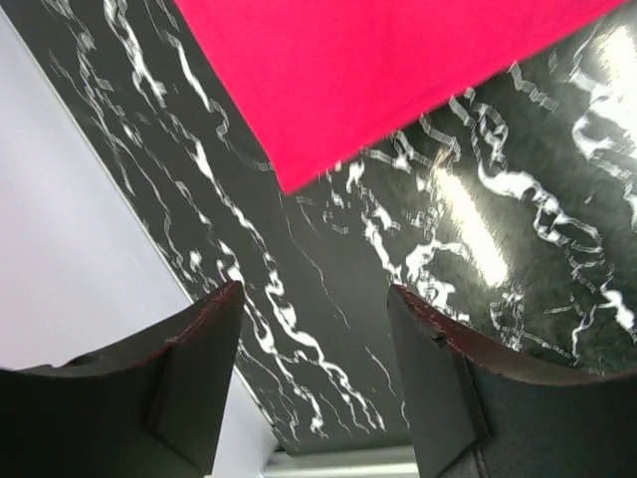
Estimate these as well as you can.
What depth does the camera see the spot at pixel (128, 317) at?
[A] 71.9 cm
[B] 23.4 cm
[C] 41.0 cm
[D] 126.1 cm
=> [C] 41.0 cm
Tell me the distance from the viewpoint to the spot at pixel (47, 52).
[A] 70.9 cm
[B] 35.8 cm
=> [B] 35.8 cm
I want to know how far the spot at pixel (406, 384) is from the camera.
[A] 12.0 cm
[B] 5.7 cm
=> [A] 12.0 cm
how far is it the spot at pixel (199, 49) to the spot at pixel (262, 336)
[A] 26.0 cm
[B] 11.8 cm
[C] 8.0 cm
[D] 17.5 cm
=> [A] 26.0 cm
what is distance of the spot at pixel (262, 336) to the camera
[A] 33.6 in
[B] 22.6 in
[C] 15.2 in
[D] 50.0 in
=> [C] 15.2 in
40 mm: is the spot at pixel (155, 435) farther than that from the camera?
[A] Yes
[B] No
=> [A] Yes
